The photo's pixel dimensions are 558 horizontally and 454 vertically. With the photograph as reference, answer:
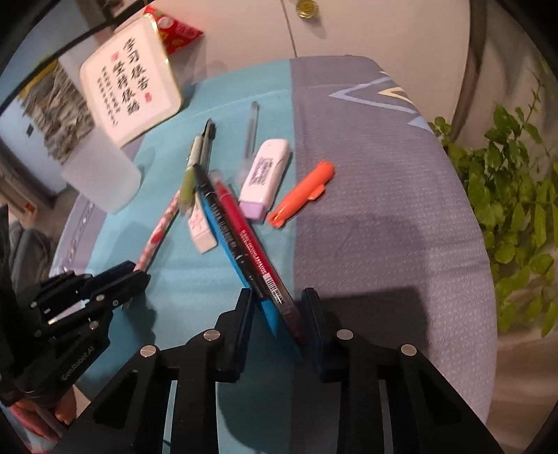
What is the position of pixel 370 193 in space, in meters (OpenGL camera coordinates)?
(0.070, 0.034, -0.149)

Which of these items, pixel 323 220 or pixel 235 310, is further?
pixel 323 220

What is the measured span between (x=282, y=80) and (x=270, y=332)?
0.337 meters

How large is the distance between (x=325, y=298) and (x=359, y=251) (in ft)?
0.124

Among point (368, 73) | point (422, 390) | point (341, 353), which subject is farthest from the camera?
point (368, 73)

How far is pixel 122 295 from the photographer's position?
12.8 cm

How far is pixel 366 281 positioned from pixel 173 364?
112 mm

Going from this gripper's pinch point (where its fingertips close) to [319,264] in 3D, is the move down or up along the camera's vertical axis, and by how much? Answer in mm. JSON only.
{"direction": "up", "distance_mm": 20}

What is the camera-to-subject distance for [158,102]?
27.9 centimetres

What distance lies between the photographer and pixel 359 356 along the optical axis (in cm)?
6.4

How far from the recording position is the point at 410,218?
0.133 metres

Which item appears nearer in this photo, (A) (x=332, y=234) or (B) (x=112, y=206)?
(A) (x=332, y=234)

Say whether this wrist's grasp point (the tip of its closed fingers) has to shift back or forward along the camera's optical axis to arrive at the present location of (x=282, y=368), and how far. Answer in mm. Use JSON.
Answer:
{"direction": "back", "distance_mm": 20}

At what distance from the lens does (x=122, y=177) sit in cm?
19.8

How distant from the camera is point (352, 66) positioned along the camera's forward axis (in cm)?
26.3

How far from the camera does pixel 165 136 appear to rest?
0.271 metres

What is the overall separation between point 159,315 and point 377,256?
16.4 cm

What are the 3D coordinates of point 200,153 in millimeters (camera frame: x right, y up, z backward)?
(-82, 91, -206)

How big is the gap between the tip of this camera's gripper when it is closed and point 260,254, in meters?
0.030

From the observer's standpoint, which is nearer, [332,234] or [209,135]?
[332,234]

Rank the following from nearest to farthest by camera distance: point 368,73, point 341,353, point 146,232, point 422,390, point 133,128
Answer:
point 422,390, point 341,353, point 146,232, point 368,73, point 133,128

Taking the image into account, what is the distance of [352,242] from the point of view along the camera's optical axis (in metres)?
0.135

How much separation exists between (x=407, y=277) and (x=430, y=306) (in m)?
0.025

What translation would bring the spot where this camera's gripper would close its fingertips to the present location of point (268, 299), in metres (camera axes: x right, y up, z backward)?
(-0.006, 0.002, 0.010)

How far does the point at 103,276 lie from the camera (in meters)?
0.131

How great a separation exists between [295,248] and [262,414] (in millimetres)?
111

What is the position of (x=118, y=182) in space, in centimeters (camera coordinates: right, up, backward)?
(-18.5, 6.5, -19.6)
